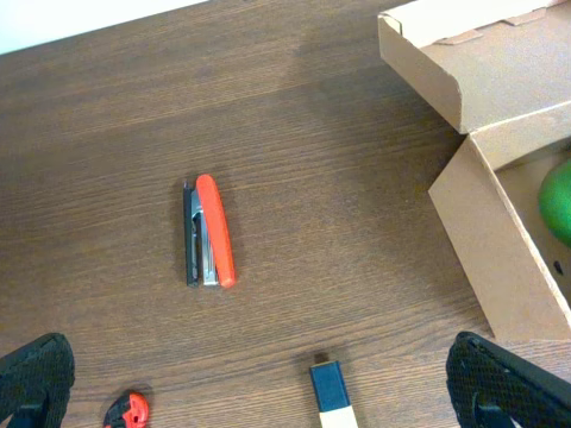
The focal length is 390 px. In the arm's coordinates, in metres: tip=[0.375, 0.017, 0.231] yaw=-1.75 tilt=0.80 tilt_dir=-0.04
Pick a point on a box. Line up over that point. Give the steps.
Box: pixel (522, 67)
Where the gripper would land: (304, 350)
Offset right in the picture ≈ 0.175 m
Offset up in the picture ≈ 0.206 m
Picture right, in the arm's axes = (cos(yaw), sin(yaw)) = (cos(-1.75), sin(-1.75)) = (-0.178, -0.984)
Picture up, in the arm's axes = (-sin(yaw), cos(yaw)) = (0.984, -0.178)
Move = offset right * picture right + offset up * picture up = 0.175 * (-0.178, -0.984) + 0.206 * (0.984, -0.178) = (0.172, -0.209) m
New position = tip + move = (0.375, 0.017) + (0.172, -0.209) = (0.547, -0.192) m
Distance to move = sqrt(0.172^2 + (-0.209)^2) = 0.271 m
Lined up already (within 0.02 m)? 0.271 >= 0.02, so no
